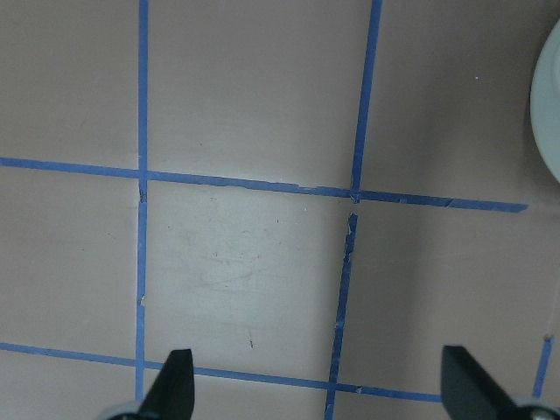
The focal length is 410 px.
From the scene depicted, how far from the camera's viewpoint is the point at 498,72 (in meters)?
0.422

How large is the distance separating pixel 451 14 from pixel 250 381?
1.575 feet

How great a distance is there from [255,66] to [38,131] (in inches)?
10.35

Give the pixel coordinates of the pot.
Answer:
(549, 101)

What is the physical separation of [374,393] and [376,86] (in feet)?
1.209

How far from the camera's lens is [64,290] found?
508 mm

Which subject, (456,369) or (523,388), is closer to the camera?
(456,369)

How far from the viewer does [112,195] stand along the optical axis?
0.479 meters

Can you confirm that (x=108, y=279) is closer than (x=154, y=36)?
No

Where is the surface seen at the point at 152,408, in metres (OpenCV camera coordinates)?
(-0.035, 0.054, 0.111)

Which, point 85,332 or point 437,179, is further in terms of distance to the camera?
point 85,332

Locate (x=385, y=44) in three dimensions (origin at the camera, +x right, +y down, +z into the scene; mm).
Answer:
(108, -175, 424)

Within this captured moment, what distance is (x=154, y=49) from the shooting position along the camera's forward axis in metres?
0.441

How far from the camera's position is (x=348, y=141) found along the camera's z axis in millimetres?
447

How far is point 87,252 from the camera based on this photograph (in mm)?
496

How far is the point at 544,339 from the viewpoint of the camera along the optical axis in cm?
47.7

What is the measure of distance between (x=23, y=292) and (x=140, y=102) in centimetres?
28.8

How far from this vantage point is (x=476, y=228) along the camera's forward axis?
457mm
